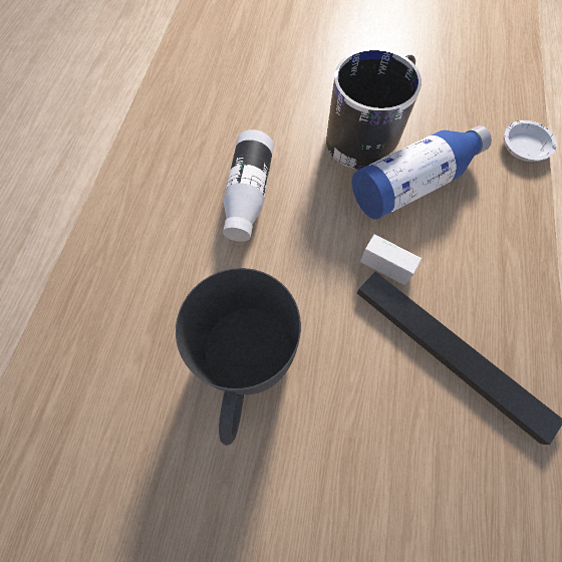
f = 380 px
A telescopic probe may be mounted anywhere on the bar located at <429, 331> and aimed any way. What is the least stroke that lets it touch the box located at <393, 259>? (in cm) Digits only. 0.8
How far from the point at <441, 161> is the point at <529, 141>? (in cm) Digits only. 16.7
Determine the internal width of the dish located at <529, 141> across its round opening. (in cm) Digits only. 5.2
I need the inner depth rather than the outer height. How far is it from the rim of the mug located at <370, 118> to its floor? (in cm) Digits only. 8.5
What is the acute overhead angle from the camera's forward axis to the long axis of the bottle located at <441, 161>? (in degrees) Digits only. 62
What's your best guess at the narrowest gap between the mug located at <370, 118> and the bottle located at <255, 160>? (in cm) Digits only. 6.9
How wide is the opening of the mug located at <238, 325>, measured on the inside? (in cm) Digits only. 9.6
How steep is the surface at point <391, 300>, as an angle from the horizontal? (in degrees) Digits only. 0
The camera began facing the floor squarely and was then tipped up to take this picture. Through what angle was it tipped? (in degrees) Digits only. 22
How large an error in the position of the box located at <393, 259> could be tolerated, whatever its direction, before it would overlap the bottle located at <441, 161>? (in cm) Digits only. 2.7
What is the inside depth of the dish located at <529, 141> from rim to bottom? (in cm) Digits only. 1.0
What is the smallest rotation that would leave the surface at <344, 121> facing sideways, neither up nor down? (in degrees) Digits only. 0
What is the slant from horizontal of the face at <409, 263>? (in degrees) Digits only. 0
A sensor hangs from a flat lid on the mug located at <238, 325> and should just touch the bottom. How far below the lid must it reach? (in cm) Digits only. 8.9
